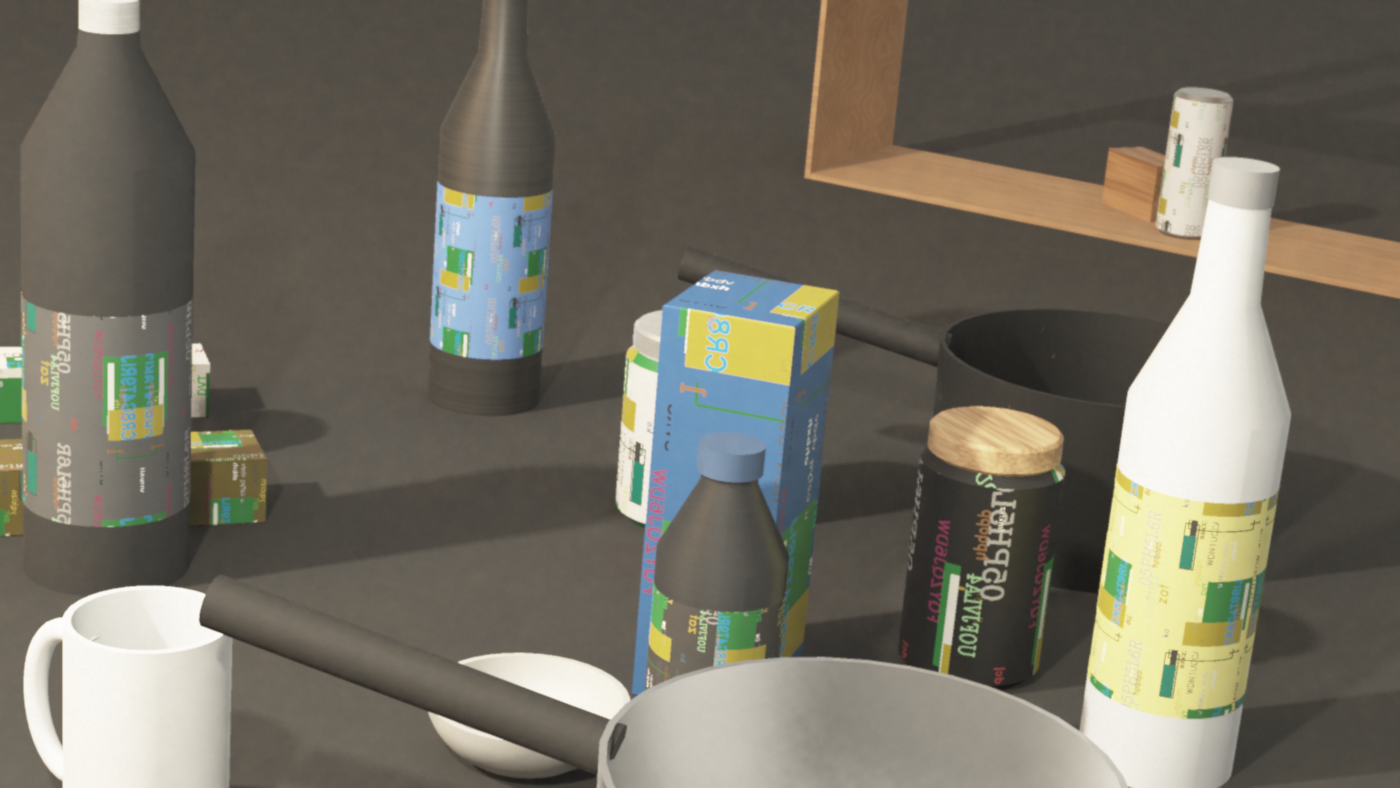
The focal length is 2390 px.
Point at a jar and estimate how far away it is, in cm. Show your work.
Location: (982, 545)
Opposite edges: (911, 536), (1053, 556)
Size in the image = sqrt((1053 - 911)^2 + (556 - 536)^2) = 143 px
Actual size: about 7.3 cm
Distance from the camera = focal length * actual size / size in the image = 2390 * 7.3 / 143 = 122.0 cm
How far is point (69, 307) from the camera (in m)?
1.22
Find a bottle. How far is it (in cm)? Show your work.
Location: (106, 319)
Opposite edges: (21, 298), (192, 298)
Size in the image = 192 - 21 = 171 px
Actual size: about 8.6 cm
Distance from the camera = focal length * actual size / size in the image = 2390 * 8.6 / 171 = 120.2 cm
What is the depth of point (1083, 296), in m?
2.02
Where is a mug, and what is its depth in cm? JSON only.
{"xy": [134, 692], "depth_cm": 95.3}
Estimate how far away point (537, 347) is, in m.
1.61
